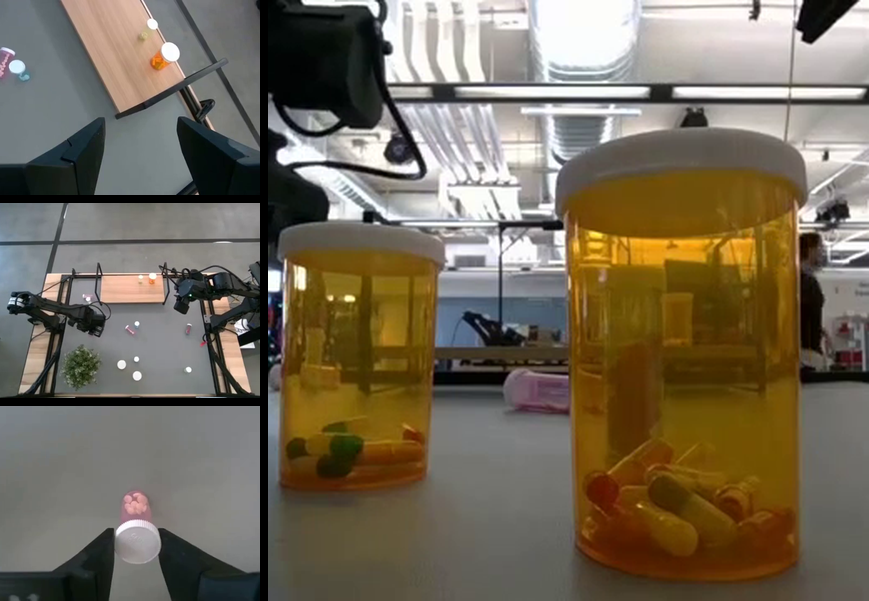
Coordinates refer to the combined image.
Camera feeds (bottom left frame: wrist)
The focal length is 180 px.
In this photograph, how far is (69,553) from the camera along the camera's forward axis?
0.586 ft

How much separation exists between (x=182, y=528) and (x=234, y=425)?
0.295ft

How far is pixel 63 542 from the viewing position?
172 millimetres

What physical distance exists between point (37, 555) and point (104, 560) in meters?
0.14

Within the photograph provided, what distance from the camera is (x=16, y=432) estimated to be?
13.0 cm

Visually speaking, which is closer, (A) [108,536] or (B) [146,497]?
(A) [108,536]

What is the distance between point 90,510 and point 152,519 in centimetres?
5.7

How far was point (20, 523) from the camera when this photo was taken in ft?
0.54

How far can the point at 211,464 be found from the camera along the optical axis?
5.52 inches

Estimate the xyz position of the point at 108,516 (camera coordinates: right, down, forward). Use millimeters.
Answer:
(-20, 12, 160)

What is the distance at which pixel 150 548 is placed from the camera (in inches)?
3.71

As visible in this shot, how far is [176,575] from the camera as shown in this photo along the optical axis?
3.08 inches

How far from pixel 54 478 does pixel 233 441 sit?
0.468 ft

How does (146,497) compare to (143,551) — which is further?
(146,497)

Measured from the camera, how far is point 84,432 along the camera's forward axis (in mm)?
130

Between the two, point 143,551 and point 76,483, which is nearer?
point 143,551

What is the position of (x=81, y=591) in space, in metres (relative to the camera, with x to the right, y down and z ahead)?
(-0.013, 0.023, 0.045)
